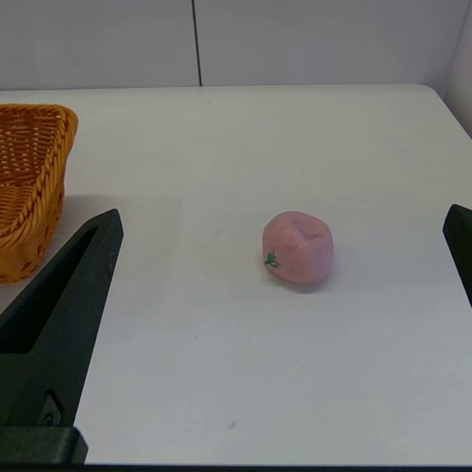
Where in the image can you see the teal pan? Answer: no teal pan in this image
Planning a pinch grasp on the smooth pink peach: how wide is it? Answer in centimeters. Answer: 6.1
